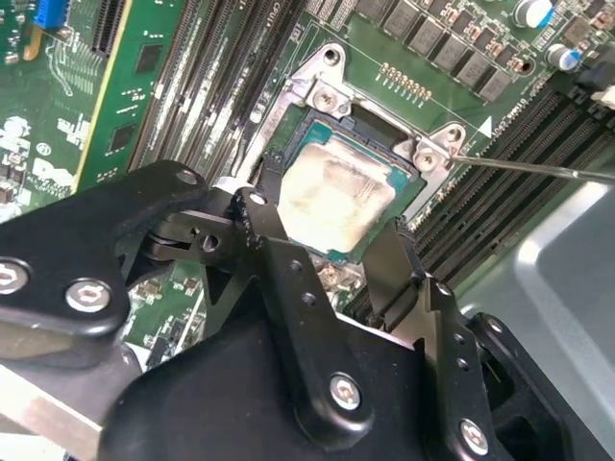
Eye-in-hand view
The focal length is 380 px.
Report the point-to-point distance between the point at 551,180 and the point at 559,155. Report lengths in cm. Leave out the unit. 1.1
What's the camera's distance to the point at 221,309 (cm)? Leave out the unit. 10.0
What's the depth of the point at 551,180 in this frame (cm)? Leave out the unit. 15.7
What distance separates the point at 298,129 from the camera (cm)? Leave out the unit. 14.5
